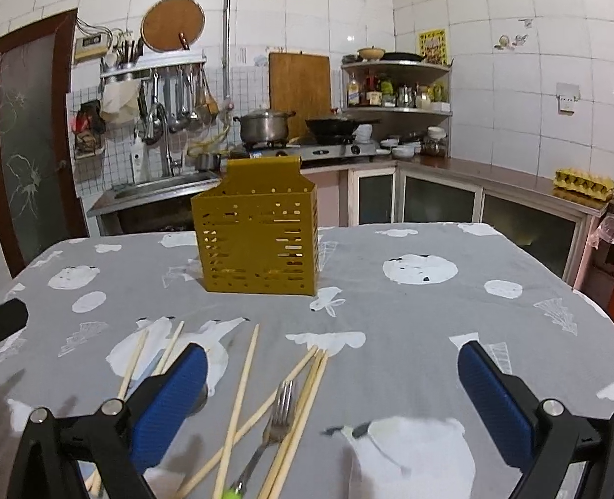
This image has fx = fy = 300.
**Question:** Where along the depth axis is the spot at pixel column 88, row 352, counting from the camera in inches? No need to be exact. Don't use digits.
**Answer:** Eleven inches

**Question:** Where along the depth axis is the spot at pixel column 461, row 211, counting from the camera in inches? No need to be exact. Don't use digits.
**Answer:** Fifty-one inches

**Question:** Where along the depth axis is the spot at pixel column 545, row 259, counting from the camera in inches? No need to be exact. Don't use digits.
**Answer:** Thirty-nine inches

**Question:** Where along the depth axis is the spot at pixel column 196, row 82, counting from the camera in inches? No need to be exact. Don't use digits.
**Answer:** Fifty-six inches

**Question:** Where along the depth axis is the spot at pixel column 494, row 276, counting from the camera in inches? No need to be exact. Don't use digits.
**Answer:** Fifteen inches

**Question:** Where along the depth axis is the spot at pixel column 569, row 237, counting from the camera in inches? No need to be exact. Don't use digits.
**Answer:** Thirty-three inches

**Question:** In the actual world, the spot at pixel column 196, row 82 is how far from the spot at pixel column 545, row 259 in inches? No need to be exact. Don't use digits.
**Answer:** Seventy-six inches

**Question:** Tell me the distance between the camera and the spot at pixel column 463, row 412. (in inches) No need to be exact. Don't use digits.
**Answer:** Eight inches

